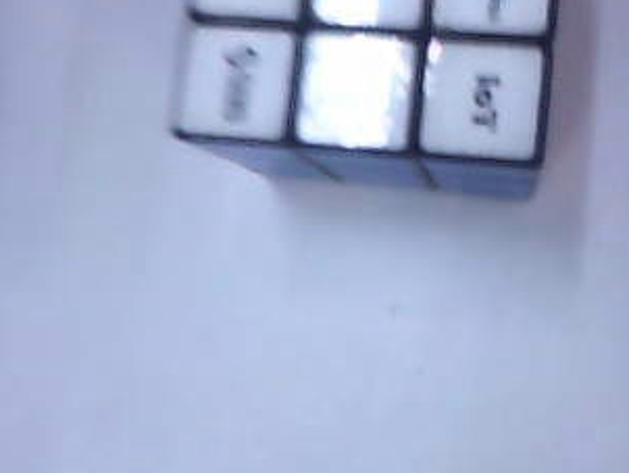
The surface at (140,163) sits 20.9 centimeters from the camera.
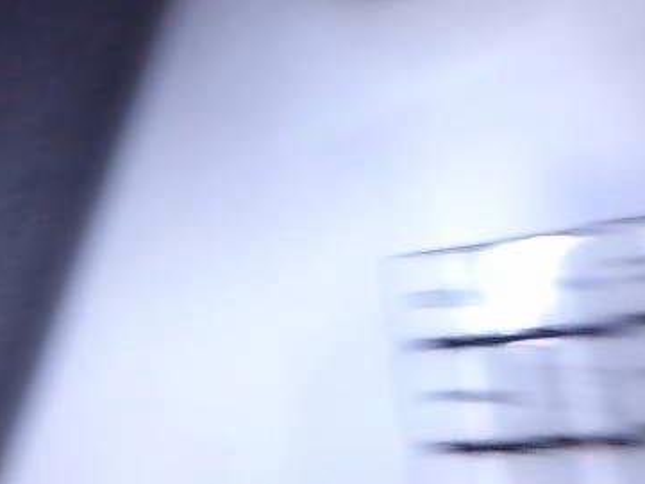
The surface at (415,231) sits 22.8 centimeters from the camera.
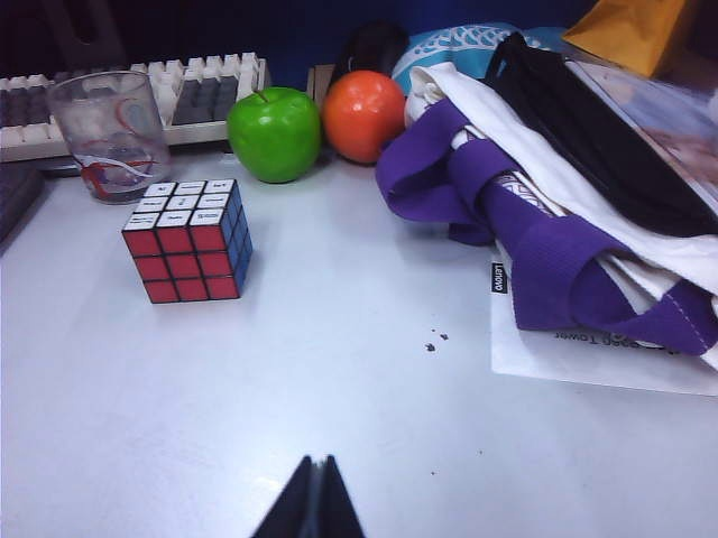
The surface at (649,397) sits 25.0 centimeters from the camera.
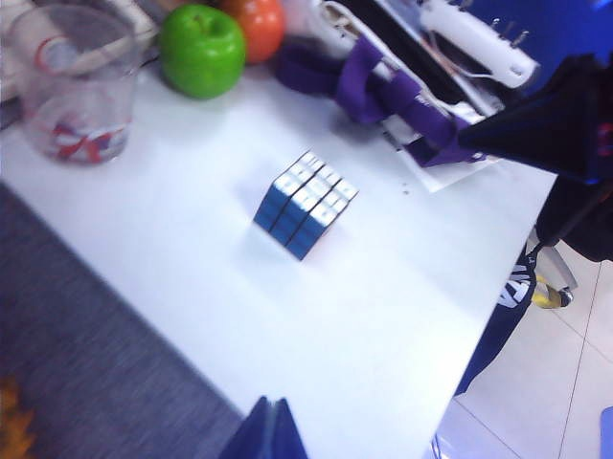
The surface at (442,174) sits 53.3 centimeters from the camera.
